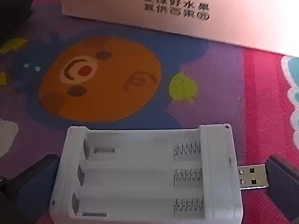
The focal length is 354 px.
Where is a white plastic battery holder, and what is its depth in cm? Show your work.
Pixel: (148, 183)
Opposite edges: (54, 182), (240, 179)
Span in the image = sqrt((240 - 54)^2 + (182 - 179)^2) = 186 px
True span ≈ 6.4 cm
Depth = focal length * true span / span in the image = 354 * 6.4 / 186 = 12.2 cm
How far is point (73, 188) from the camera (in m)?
0.114
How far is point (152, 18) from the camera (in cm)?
26.1
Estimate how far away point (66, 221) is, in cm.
10.8
